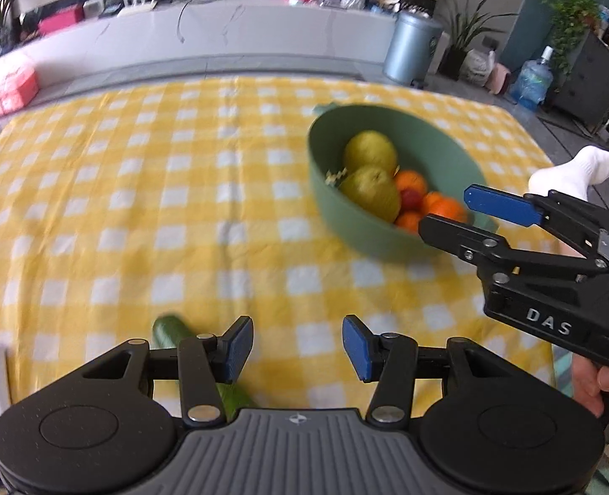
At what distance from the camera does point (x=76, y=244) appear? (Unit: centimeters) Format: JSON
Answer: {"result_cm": 27}
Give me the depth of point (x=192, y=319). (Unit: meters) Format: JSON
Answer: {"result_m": 0.25}
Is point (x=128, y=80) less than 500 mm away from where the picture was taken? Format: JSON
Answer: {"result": false}
